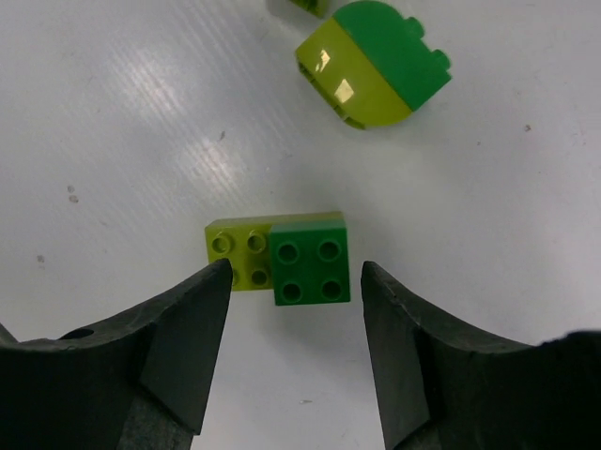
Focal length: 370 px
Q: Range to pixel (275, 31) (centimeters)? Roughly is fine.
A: Depth: 17 cm.
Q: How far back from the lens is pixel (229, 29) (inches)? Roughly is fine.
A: The camera is 7 in from pixel (229, 29).
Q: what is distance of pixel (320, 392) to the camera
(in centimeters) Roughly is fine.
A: Around 20 cm.
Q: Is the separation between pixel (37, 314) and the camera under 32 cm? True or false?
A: true
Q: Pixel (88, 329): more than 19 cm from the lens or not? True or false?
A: false
